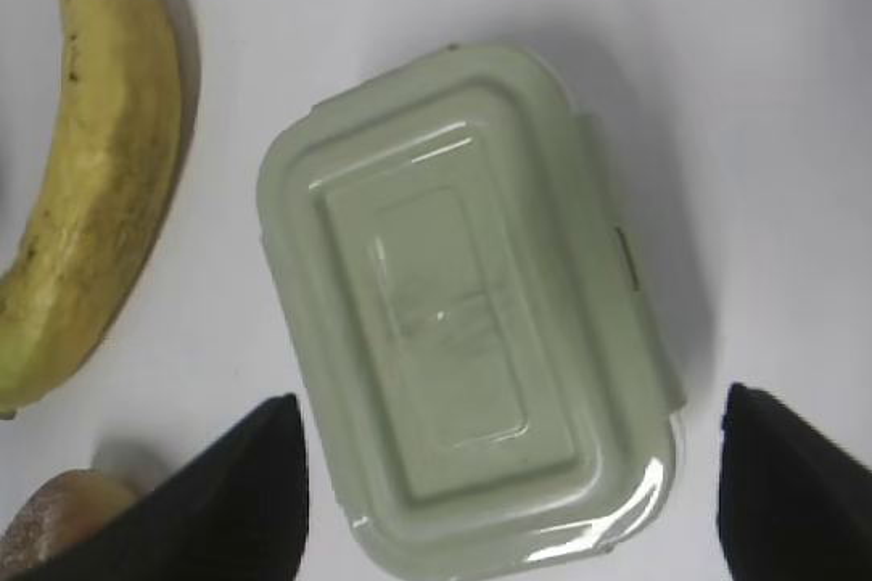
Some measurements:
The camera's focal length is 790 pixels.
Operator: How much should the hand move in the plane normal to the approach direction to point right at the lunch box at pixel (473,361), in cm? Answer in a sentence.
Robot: Aligning the claw with the lunch box at pixel (473,361) in gripper coordinates takes 0.9 centimetres left and 3.4 centimetres down.
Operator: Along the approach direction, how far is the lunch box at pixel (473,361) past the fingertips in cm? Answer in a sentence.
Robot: The fingertips would draw level with the lunch box at pixel (473,361) after a forward move of 8.5 centimetres.
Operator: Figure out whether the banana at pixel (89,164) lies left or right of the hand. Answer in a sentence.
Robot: Relative to the end effector, the banana at pixel (89,164) falls on the left.
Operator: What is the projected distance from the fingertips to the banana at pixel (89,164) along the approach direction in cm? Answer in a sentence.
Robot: The axial distance from the jaws to the banana at pixel (89,164) is 17.5 centimetres.
